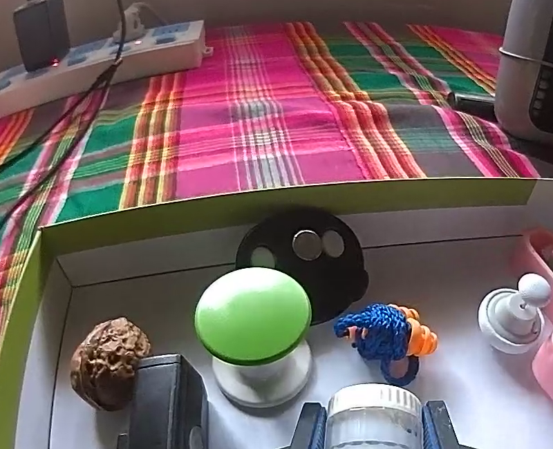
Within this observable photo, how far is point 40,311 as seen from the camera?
0.447ft

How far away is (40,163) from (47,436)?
193 millimetres

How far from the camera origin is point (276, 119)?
26.0 cm

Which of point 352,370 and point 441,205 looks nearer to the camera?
point 352,370

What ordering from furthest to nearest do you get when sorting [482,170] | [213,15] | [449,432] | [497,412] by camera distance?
[213,15] → [482,170] → [497,412] → [449,432]

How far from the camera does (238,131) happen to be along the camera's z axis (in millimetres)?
254

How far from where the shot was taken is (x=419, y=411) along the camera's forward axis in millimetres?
100

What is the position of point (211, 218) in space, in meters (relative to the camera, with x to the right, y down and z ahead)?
(-0.024, -0.003, 0.155)

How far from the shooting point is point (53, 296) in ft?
0.488

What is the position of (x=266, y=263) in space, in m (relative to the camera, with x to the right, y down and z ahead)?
(-0.003, 0.013, 0.141)

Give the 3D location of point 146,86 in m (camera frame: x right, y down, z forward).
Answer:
(-0.108, -0.113, 0.322)

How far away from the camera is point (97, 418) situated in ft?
0.409

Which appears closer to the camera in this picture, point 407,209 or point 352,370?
point 352,370

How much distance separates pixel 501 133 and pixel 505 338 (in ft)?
0.575

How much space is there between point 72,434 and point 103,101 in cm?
26.0

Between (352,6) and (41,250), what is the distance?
47.1 cm

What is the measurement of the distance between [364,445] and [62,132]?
29.2 cm

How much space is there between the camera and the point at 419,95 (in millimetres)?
292

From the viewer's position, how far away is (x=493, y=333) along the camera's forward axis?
12.7 centimetres

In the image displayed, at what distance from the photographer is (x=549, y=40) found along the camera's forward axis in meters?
0.194

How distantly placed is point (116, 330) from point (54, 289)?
46 mm

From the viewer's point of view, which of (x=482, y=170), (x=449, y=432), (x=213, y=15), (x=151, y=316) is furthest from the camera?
(x=213, y=15)

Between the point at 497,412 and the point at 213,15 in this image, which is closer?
the point at 497,412
